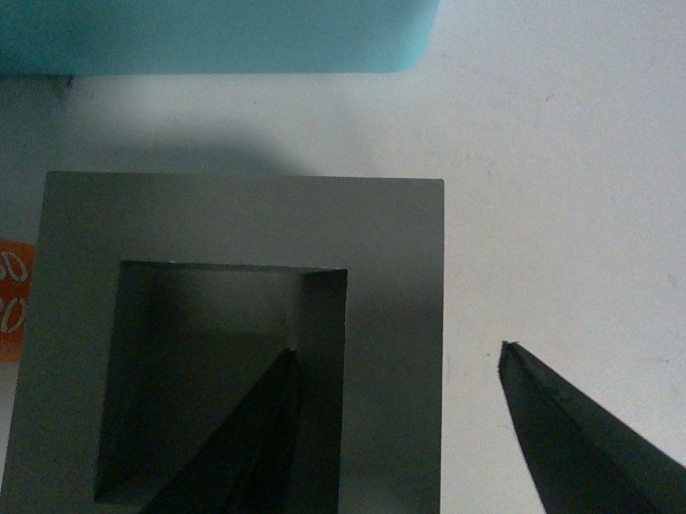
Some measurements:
The picture puts point (317, 39) at a depth of 6.3in.
The scene depth at point (33, 450) is 3.4in.
From the viewpoint of this photo, point (350, 316) is 3.5in away.
